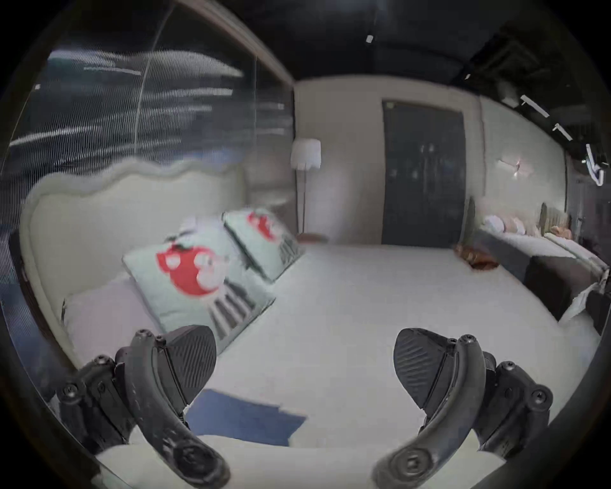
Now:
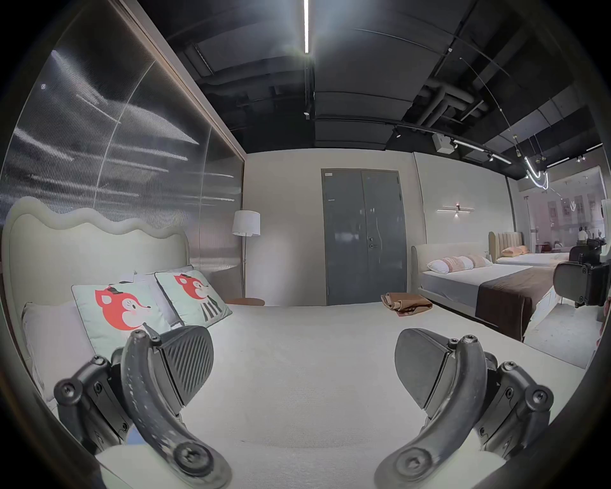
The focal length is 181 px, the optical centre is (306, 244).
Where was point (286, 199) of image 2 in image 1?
[343, 129]
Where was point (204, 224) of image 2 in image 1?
[260, 157]
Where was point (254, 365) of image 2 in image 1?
[355, 314]
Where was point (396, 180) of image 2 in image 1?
[460, 122]
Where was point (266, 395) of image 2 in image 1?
[380, 351]
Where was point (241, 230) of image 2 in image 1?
[300, 162]
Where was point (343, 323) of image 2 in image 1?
[424, 268]
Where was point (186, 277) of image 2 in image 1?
[257, 216]
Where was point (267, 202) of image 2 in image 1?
[323, 132]
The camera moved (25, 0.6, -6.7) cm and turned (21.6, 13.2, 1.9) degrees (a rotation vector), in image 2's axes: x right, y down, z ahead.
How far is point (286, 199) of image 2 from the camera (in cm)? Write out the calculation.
In image 1: (343, 129)
Lens distortion: too large to triangulate
Depth by eye ≈ 296.5 cm
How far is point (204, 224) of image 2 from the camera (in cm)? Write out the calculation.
In image 1: (260, 157)
Lens distortion: too large to triangulate
Depth by eye ≈ 183.1 cm
